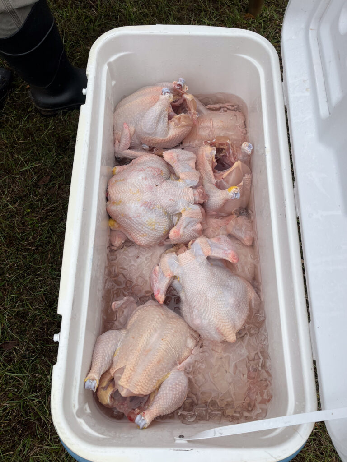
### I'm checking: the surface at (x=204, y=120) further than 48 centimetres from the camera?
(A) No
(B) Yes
(B)

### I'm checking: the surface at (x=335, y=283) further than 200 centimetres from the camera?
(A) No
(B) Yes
(A)

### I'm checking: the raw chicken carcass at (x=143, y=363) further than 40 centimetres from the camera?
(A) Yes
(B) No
(A)

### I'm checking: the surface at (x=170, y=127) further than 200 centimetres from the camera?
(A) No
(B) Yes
(A)

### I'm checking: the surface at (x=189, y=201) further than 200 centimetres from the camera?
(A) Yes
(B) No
(B)

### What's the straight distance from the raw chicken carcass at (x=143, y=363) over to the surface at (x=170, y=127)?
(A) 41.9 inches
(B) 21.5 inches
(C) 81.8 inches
(B)

